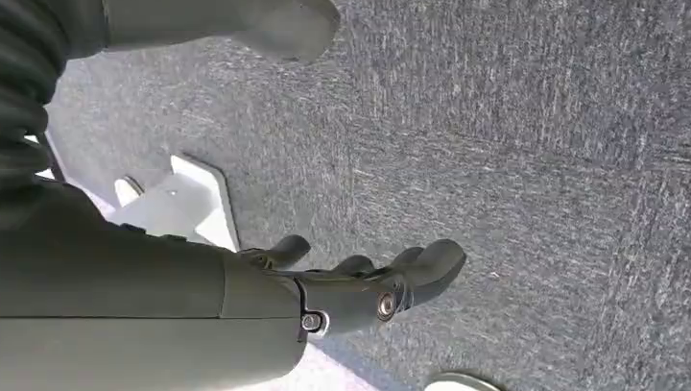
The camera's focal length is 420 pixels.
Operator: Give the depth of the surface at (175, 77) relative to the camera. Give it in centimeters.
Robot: 114.1
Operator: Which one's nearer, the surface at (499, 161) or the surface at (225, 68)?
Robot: surface at (499, 161)
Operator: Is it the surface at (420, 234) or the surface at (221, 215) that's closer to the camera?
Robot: surface at (420, 234)
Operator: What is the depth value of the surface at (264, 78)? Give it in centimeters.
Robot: 90.4
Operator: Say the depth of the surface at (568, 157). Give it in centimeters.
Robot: 56.3
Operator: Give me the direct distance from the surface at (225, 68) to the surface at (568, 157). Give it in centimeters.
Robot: 76.4
